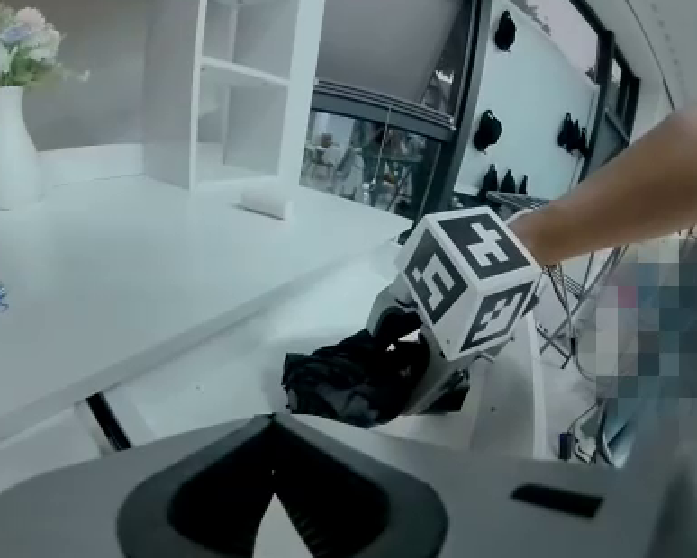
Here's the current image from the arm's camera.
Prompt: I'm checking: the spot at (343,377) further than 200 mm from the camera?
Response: yes

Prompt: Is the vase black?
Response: No, it's white

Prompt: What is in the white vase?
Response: Pale flowers

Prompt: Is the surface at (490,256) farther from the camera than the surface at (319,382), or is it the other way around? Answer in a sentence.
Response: Between the surface at (490,256) and the surface at (319,382), the one lying at greater depth is the surface at (319,382).

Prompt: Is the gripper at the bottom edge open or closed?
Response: Open

